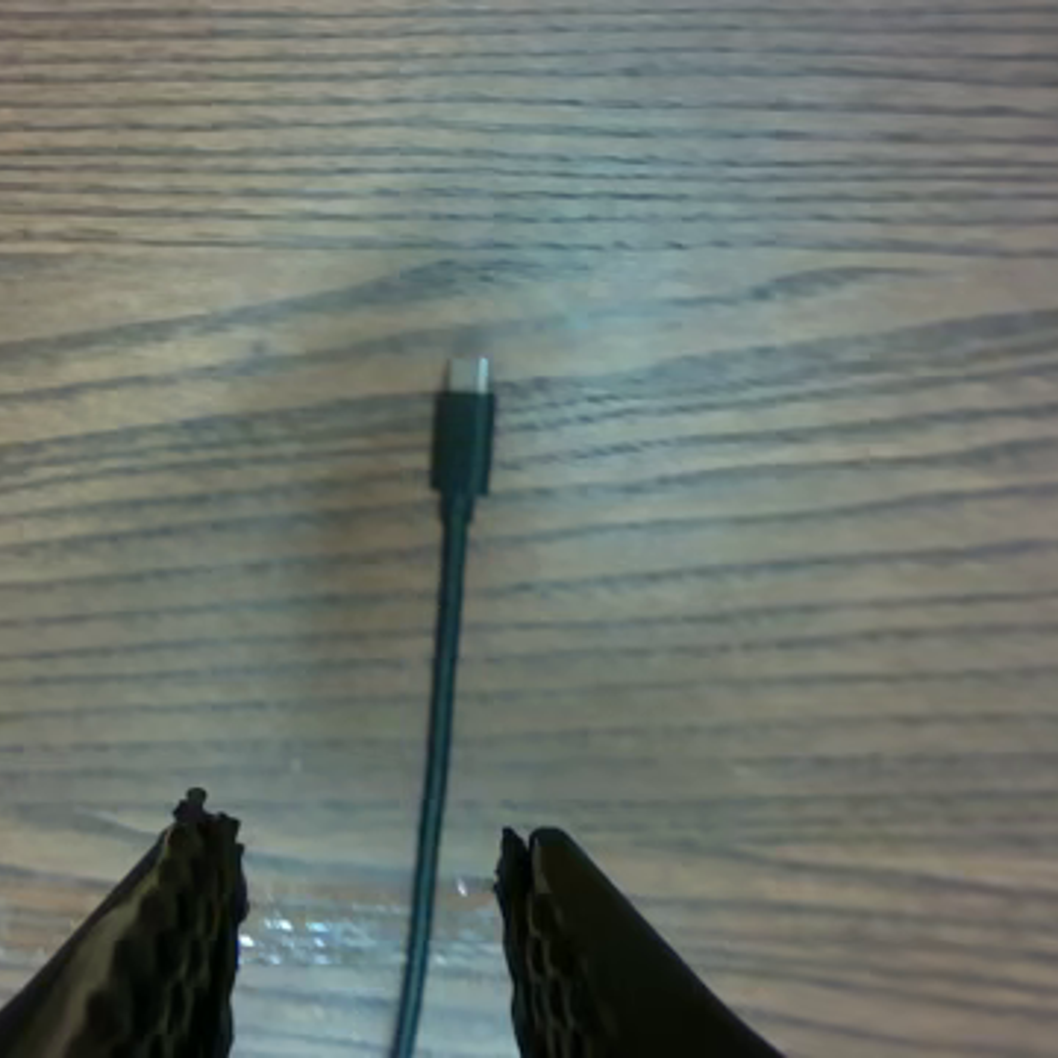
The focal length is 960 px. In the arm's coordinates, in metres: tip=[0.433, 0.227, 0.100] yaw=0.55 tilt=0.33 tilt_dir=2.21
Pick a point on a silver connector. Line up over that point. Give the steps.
Silver connector: at (468, 371)
Where the gripper would land: (408, 639)
Error right in the picture ≈ 0.012 m
Error up in the picture ≈ 0.055 m
Picture right, in the arm's axes = (cos(yaw), sin(yaw)) = (cos(0.55), sin(0.55)) = (0.853, 0.523)
Picture up, in the arm's axes = (-sin(yaw), cos(yaw)) = (-0.523, 0.853)
Move = error right · picture right + error up · picture up = 0.012 · (0.853, 0.523) + 0.055 · (-0.523, 0.853) = (-0.019, 0.053) m
Target = tip + move = (0.433, 0.227) + (-0.019, 0.053) = (0.414, 0.280) m
Distance to move = √((-0.019)² + 0.053²) = 0.056 m
Lined up before moving (within 0.02 m)? 0.056 ≥ 0.02, so no
